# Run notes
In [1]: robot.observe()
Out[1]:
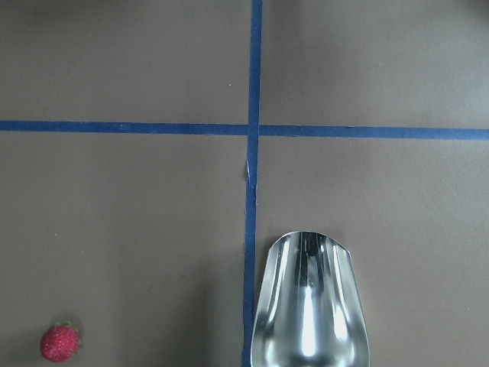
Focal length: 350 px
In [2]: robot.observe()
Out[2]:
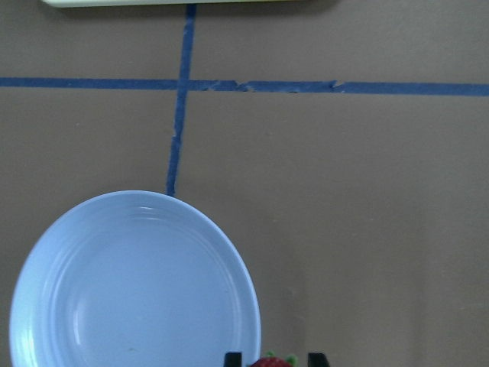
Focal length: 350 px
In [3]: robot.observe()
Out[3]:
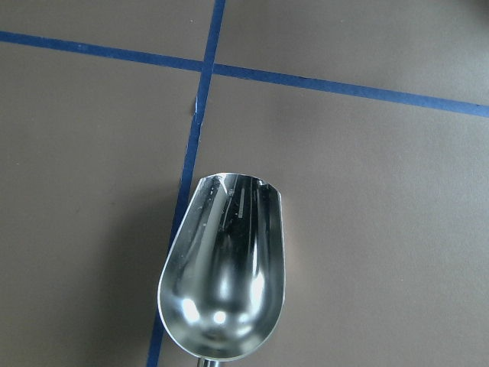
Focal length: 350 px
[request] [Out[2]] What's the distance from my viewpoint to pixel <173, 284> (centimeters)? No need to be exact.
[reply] approx. 29 cm
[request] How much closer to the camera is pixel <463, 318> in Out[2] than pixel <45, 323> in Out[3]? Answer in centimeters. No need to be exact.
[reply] 7 cm
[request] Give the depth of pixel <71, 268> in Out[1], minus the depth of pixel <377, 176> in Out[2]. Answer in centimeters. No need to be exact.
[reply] 6 cm
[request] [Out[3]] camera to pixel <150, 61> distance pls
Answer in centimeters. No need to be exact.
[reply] approx. 33 cm
